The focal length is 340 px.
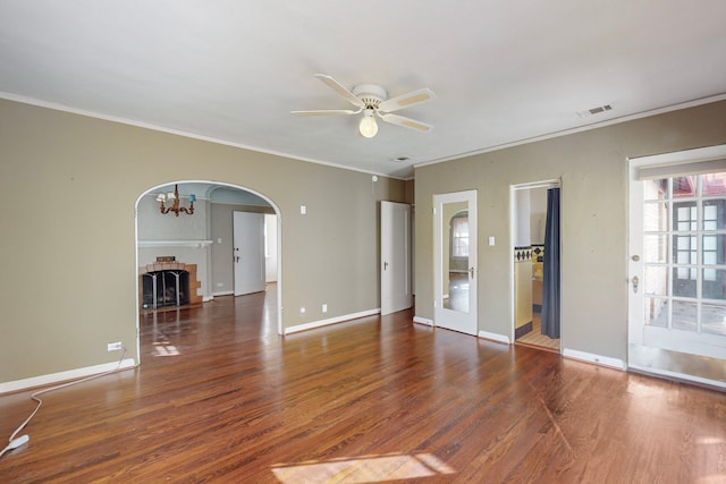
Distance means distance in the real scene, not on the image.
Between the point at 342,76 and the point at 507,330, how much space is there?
12.0 ft

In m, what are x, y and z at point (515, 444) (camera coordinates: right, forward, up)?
(1.00, 2.23, -1.34)

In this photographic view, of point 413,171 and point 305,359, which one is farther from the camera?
point 413,171

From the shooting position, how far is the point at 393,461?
6.79 feet

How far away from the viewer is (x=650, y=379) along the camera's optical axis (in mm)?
3248

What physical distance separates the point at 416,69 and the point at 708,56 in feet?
6.48

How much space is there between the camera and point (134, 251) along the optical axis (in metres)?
3.65

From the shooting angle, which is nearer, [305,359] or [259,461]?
[259,461]

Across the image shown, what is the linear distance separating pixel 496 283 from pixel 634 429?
7.41ft

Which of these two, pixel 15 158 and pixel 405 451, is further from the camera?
pixel 15 158

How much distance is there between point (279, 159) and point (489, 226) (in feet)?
10.0

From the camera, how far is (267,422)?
2.52 m

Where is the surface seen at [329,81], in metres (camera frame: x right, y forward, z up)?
(-0.21, 2.11, 1.00)

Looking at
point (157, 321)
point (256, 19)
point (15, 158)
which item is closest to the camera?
point (256, 19)

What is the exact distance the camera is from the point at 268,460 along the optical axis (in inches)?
82.1

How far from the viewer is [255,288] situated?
8.70 metres

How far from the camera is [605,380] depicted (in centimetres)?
323

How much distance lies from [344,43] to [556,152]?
118 inches

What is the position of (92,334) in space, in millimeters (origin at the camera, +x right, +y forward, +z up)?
(-2693, 3371, -926)

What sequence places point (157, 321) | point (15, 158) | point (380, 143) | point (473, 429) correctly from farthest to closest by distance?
point (157, 321) > point (380, 143) > point (15, 158) > point (473, 429)

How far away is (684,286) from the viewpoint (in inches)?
126

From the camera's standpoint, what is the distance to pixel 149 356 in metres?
3.94

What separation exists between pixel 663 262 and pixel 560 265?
903 millimetres
